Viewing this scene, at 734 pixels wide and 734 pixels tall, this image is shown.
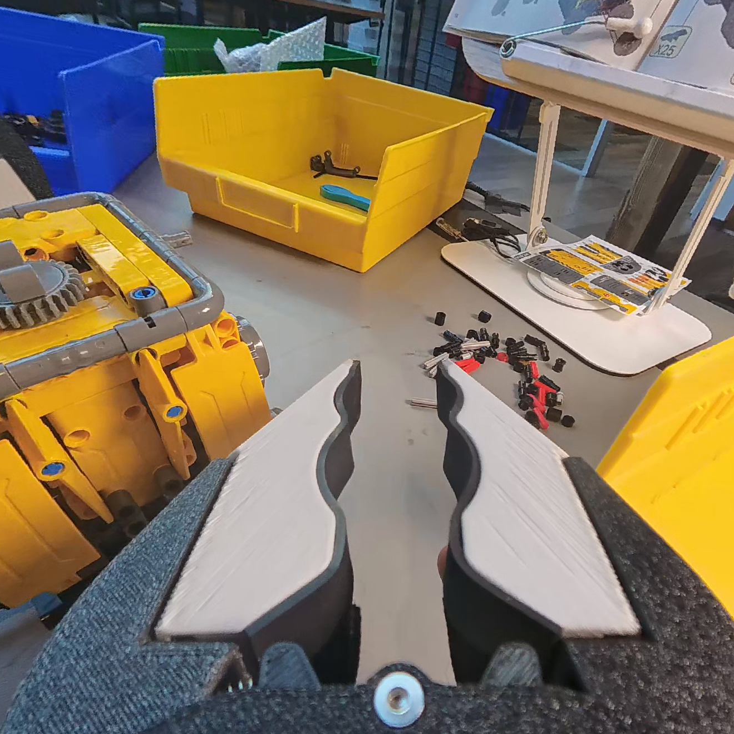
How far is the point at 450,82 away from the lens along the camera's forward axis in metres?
4.889

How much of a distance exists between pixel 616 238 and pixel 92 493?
2.756m

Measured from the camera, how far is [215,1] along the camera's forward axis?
348.0 cm

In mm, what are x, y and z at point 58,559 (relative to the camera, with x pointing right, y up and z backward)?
(-88, -57, -133)

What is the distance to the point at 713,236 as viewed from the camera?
2.902m

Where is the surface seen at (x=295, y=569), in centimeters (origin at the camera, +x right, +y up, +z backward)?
(-1.1, -3.2, -6.9)

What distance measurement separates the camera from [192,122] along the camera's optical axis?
0.438 meters

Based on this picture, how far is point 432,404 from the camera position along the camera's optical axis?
27.0 centimetres

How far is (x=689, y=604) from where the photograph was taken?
59 mm

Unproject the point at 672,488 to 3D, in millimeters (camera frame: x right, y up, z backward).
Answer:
(171, -69, -229)

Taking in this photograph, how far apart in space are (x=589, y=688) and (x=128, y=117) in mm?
588

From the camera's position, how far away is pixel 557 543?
0.070m

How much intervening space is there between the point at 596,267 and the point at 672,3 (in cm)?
21.7

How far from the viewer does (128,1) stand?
3705mm

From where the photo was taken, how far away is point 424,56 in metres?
5.063

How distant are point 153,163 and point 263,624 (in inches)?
23.62
